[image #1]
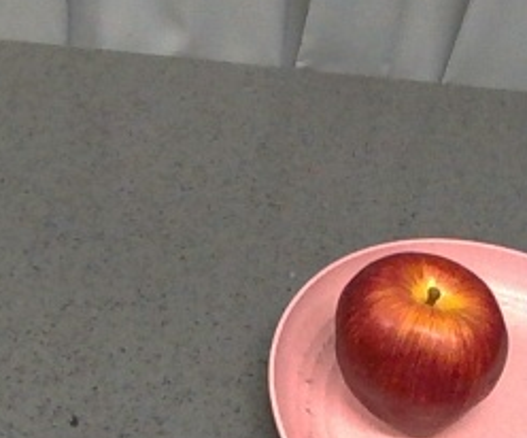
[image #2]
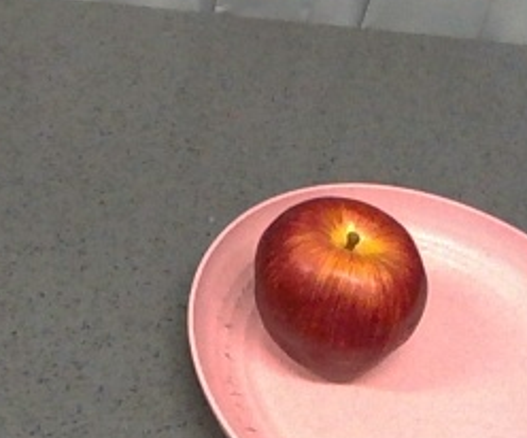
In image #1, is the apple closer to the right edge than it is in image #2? yes
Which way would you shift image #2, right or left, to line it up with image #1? right
